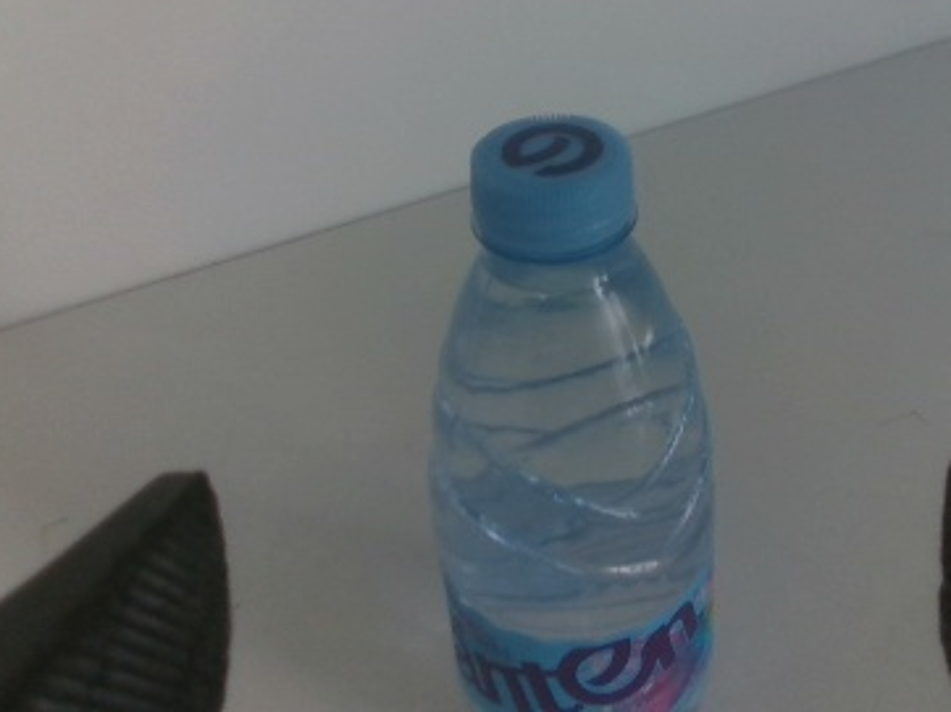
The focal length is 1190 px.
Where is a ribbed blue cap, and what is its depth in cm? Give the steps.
Position in the image: (555, 161)
Edges: (471, 187), (631, 187)
Size in the image = 631 - 471 = 160 px
True size ≈ 3.1 cm
Distance from the camera = focal length · true size / size in the image = 1190 · 3.1 / 160 = 23.1 cm
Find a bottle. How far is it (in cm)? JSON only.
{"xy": [571, 489], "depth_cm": 24.5}
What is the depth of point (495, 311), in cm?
23.6
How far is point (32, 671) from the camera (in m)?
0.081
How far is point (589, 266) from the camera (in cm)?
23.1
